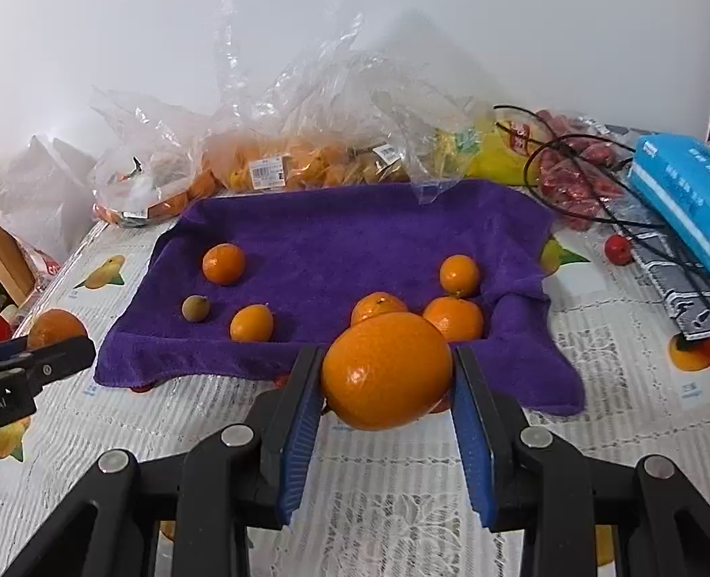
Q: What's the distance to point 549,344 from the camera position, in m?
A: It's about 0.263 meters away.
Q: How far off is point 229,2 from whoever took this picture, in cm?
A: It's 31.3 centimeters away.
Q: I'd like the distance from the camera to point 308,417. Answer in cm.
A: Around 9.7 centimeters.
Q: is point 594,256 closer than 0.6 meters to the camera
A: yes
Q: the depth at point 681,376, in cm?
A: Looks like 22.8 centimeters.
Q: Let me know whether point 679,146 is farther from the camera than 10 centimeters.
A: yes
